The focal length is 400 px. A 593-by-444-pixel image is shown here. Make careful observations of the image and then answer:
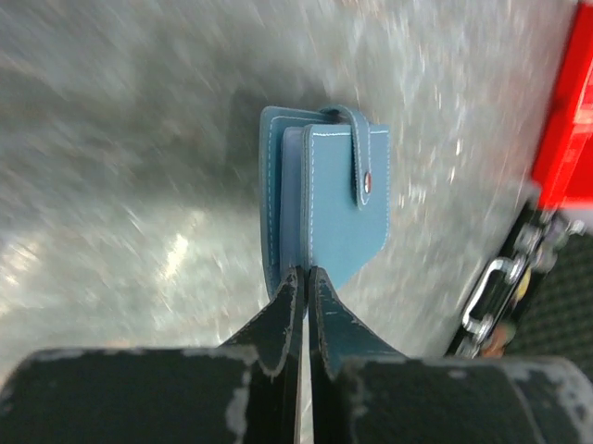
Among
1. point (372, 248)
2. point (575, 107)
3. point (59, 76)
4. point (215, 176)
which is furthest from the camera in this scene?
point (575, 107)

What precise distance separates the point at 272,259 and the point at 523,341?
744mm

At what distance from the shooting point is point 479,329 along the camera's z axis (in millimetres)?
545

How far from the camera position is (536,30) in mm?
331

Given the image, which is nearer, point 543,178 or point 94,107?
point 94,107

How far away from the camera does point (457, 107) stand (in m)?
0.292

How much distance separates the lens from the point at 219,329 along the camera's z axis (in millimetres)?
215

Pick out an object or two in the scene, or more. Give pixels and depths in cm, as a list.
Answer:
- counter (53, 140): 12.5 cm
- card holder (334, 213): 15.7 cm

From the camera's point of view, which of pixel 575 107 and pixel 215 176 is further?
pixel 575 107

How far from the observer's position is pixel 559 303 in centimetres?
70.0

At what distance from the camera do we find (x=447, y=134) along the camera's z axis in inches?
11.73

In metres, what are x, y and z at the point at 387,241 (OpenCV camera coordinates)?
(0.070, 0.015, 0.307)

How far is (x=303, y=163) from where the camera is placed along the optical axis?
5.51 inches

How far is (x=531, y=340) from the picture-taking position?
28.26 inches

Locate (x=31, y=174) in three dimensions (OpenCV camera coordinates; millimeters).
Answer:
(-81, -15, 125)

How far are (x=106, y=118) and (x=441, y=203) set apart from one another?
0.284 metres

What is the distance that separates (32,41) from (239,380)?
0.121 metres

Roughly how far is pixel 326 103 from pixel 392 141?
2.81 inches
